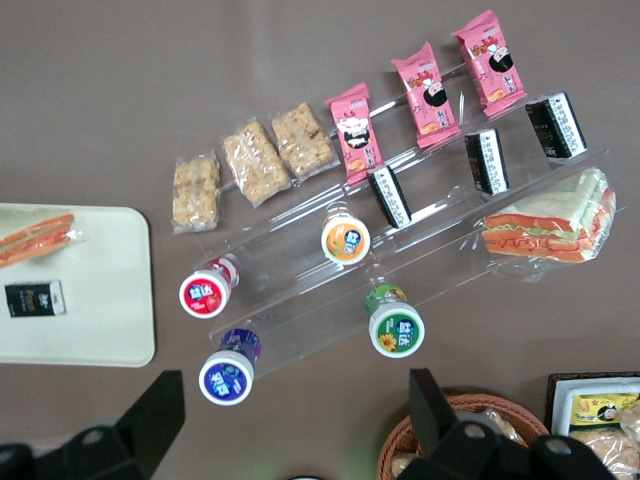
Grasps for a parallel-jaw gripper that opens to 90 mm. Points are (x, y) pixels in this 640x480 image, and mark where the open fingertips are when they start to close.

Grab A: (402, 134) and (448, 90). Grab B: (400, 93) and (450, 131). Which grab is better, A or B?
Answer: A

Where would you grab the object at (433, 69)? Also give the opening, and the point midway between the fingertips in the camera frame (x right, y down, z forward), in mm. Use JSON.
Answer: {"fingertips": [[392, 109], [453, 98]], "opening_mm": 86, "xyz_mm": [137, -189, 532]}

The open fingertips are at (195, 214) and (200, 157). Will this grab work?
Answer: No

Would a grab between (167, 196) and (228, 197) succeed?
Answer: Yes

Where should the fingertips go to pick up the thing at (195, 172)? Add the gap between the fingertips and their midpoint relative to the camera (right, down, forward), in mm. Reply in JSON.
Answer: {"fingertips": [[169, 193], [226, 191]], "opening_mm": 85, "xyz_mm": [-187, -71, 567]}

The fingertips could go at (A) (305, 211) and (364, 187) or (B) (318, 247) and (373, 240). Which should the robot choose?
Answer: B

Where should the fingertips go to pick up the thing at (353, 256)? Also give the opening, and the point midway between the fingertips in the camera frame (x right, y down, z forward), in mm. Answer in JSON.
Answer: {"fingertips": [[315, 245], [375, 229]], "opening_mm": 74, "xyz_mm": [25, -4, 461]}

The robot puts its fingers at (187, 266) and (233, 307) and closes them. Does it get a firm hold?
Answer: Yes

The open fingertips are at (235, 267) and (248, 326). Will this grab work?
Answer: No

